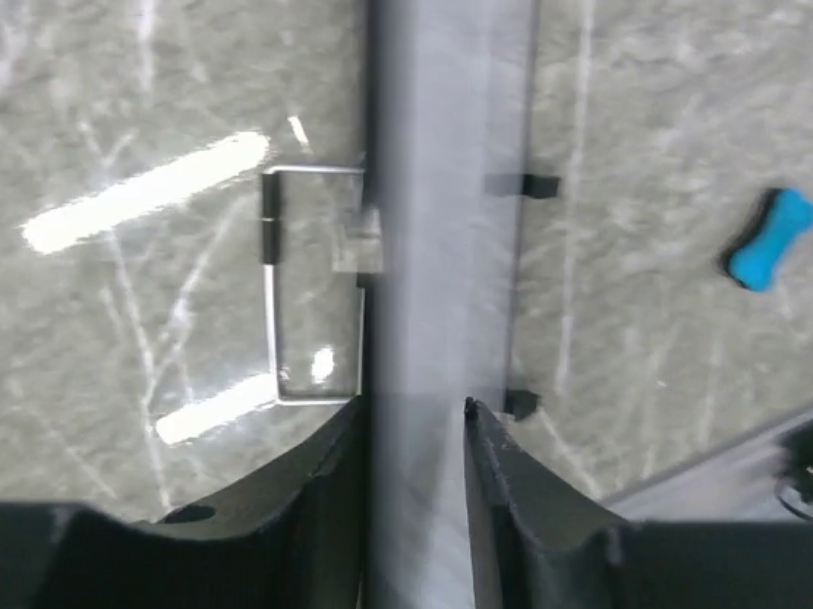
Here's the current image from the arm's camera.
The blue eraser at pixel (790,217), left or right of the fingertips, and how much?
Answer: right by 24.6 centimetres
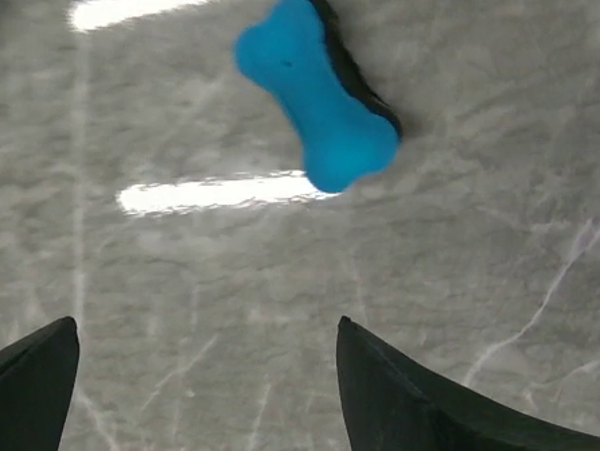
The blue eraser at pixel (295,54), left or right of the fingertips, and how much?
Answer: right by 3.1 centimetres
